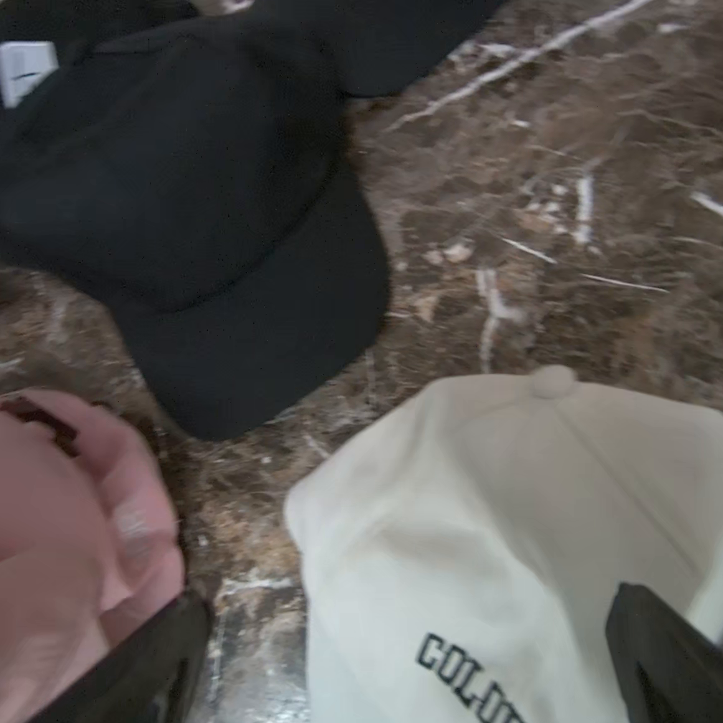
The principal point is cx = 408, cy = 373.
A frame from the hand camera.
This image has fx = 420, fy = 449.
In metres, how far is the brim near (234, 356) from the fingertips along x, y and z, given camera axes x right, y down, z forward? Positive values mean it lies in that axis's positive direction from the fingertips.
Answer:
[-0.102, -0.059, 0.143]
